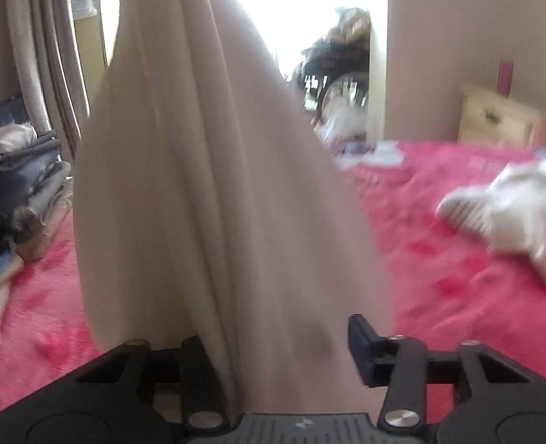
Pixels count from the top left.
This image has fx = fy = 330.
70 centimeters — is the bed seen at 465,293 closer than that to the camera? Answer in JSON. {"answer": true}
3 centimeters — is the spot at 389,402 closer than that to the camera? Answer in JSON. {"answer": false}
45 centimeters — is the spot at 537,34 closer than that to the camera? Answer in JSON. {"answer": false}
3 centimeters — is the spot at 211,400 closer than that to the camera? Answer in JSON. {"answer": false}
